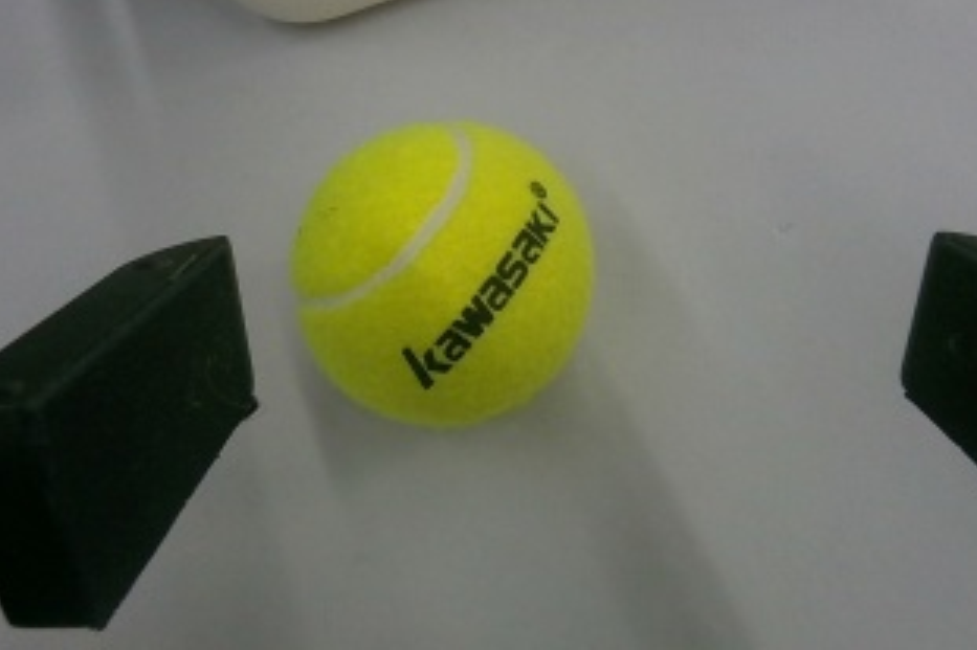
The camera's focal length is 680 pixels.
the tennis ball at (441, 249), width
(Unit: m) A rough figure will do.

Maybe 0.06 metres.

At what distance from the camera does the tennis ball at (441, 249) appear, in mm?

It's 123 millimetres away.

